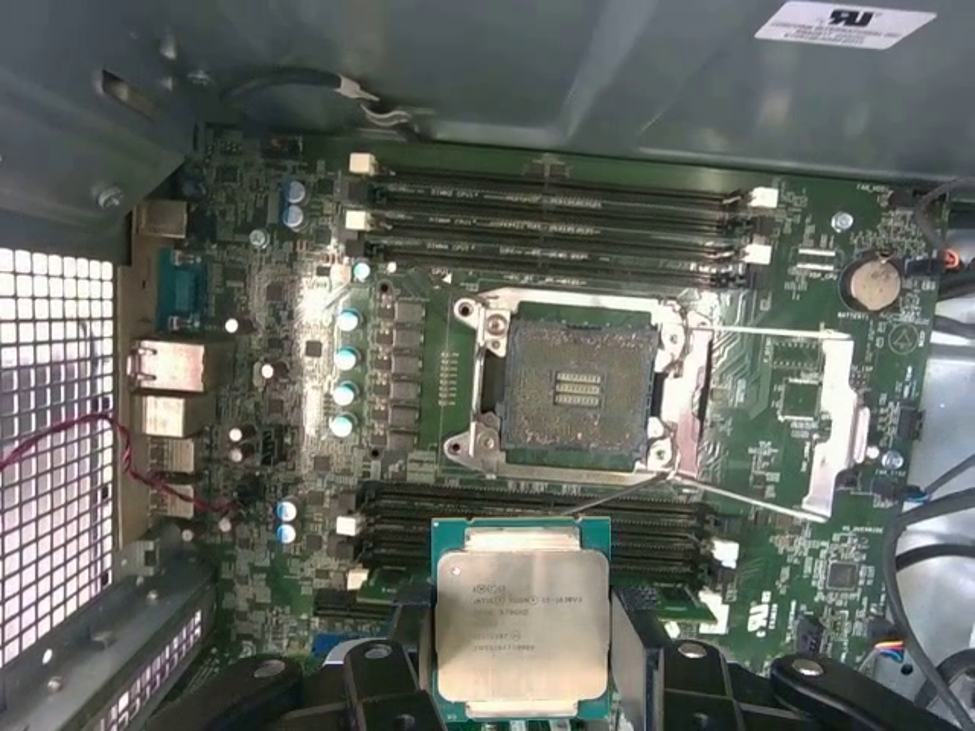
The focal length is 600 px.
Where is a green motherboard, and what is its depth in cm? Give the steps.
Pixel: (476, 331)
Edges: (220, 402), (910, 448)
Span in pixels = √((910 − 220)² + (448 − 402)²) = 692 px
Physical span ≈ 28.7 cm
Distance = focal length × physical span / span in pixels = 600 × 28.7 / 692 = 24.9 cm
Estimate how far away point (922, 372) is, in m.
0.247
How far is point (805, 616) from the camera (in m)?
0.256
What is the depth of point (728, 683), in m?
0.099
